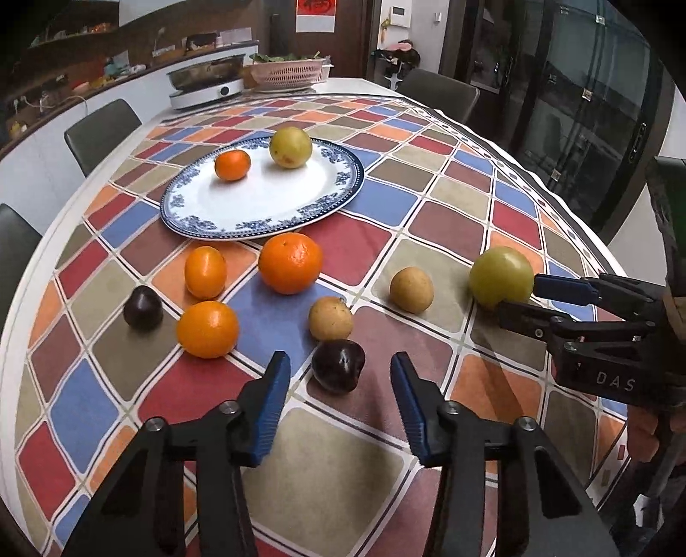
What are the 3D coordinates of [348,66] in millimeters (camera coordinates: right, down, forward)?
(74, -1991, 1700)

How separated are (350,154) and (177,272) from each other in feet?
0.724

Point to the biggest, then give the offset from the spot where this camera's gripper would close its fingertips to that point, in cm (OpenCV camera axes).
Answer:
(290, 262), offset (-2.8, -5.1, 1.8)

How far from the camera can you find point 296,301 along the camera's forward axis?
167mm

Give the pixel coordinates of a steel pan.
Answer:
[206, 81]

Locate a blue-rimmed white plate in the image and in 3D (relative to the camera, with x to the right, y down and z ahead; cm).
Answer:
(223, 214), at (-10.4, -6.9, 21.3)

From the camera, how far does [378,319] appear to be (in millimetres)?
162

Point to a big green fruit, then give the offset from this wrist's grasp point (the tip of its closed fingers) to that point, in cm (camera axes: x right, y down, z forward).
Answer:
(500, 276), offset (10.3, -4.4, 1.5)

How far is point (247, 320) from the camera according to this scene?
0.156 metres

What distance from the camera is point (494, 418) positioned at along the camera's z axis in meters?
0.123

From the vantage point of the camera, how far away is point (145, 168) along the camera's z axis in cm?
30.3

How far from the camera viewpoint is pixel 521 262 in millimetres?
145

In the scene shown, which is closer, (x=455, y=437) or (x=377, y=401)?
(x=455, y=437)

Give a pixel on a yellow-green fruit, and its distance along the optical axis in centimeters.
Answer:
(290, 146), 24.0 centimeters

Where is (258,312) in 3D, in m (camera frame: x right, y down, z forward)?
(-0.051, 0.013, 0.160)

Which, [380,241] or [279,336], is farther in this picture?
[380,241]

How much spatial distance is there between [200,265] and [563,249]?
0.369 metres

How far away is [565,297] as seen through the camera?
0.141 meters

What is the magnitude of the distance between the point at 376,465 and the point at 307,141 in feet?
0.946

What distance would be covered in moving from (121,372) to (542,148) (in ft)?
5.354

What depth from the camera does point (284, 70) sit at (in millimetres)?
523

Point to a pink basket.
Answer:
(287, 72)
